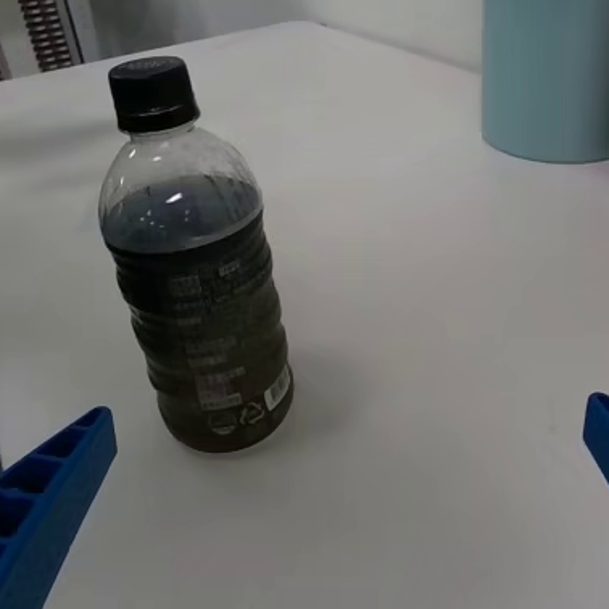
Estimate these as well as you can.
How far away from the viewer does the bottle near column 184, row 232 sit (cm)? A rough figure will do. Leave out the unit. 25
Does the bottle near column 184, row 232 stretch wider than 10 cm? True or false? false
